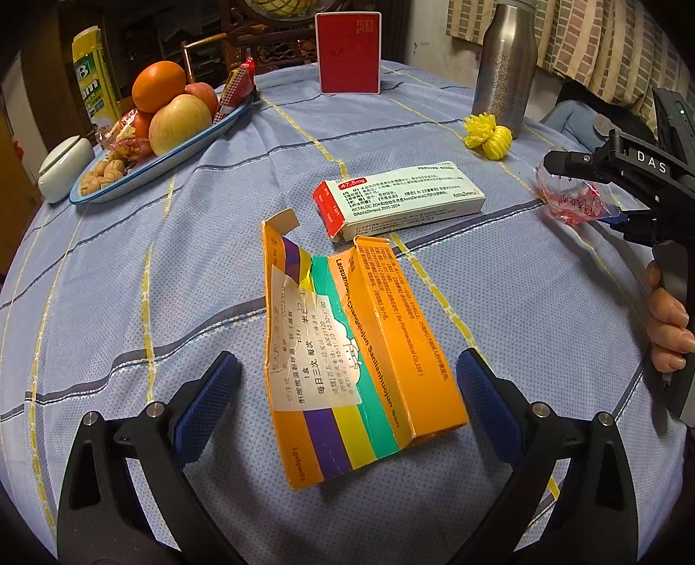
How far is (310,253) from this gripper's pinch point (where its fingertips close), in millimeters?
56

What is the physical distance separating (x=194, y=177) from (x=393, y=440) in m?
0.237

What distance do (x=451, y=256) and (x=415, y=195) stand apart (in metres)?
0.042

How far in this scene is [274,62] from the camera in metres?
0.820

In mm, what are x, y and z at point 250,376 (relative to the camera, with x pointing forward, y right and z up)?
(109, -44, -44)

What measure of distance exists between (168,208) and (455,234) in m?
0.227

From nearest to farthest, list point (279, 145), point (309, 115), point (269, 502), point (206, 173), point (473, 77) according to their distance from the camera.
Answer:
1. point (269, 502)
2. point (206, 173)
3. point (279, 145)
4. point (309, 115)
5. point (473, 77)

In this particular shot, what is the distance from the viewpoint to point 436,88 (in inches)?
14.87

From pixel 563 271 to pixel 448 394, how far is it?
13.5 cm

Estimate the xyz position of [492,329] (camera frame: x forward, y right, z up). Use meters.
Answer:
(0.121, 0.074, -0.026)

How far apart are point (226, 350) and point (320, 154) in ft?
0.600

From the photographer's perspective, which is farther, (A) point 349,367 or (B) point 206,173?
(B) point 206,173

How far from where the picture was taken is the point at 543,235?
0.532 feet

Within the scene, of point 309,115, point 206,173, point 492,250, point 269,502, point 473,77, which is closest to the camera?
point 269,502

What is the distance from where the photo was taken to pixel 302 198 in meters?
0.181

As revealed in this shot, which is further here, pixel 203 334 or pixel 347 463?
pixel 203 334

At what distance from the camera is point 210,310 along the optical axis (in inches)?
5.03

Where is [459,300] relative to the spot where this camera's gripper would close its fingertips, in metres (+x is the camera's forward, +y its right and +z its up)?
(0.002, 0.059, 0.023)

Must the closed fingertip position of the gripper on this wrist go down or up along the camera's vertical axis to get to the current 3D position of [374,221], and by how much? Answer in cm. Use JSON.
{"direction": "up", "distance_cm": 6.6}

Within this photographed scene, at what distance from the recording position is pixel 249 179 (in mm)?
200

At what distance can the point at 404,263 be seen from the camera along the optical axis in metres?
0.146

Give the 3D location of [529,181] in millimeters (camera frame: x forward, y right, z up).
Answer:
(205, 177, 94)

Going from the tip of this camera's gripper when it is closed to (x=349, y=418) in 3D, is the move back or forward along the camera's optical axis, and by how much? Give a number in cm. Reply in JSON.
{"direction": "back", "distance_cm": 4.1}

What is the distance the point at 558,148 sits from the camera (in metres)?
0.254

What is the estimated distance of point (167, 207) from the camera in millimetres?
188

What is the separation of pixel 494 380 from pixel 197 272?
6.32 inches

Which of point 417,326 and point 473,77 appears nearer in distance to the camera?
point 417,326
